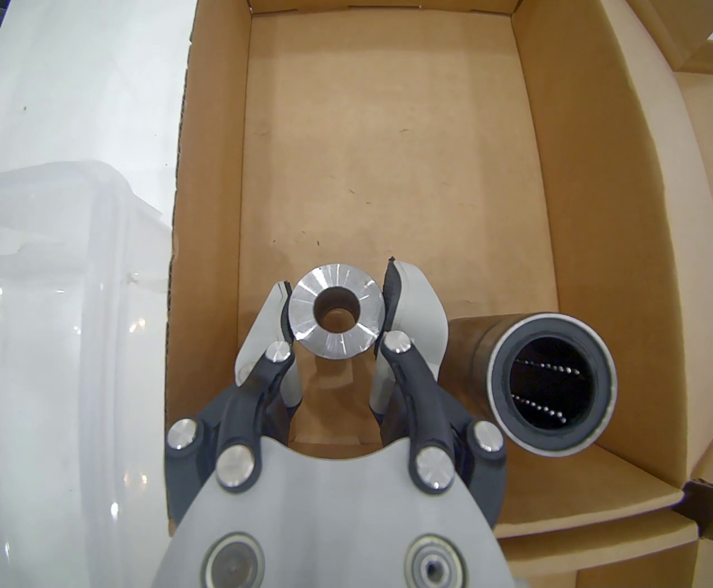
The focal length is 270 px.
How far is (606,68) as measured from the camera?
0.126 metres

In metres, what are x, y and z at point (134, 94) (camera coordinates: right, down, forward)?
(-0.164, -0.143, 0.189)

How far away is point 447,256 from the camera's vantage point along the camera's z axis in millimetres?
169

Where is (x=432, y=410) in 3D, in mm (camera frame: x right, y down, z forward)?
(22, 33, 69)

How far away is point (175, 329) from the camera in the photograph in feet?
0.331

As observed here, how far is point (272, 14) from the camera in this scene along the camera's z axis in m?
0.190

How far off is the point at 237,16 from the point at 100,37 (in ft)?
0.464

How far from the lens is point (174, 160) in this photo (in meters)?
0.182

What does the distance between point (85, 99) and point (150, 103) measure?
0.059 metres

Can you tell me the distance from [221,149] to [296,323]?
11.2 cm

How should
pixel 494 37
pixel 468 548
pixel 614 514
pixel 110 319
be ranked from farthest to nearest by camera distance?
pixel 494 37
pixel 110 319
pixel 614 514
pixel 468 548

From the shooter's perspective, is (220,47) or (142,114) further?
(142,114)

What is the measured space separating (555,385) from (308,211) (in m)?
0.158

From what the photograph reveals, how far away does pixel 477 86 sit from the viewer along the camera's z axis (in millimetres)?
183

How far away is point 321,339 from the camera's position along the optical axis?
0.104 m

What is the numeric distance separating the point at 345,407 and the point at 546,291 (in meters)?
0.147

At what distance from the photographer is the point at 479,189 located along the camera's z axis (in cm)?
17.5

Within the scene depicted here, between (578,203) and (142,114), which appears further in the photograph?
(142,114)

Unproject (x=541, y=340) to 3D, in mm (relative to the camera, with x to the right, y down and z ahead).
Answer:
(73, 22, 99)

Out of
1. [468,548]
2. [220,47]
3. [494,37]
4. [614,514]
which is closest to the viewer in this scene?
[468,548]

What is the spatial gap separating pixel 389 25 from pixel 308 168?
13.1 centimetres

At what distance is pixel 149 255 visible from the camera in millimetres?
165

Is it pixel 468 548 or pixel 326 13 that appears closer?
pixel 468 548
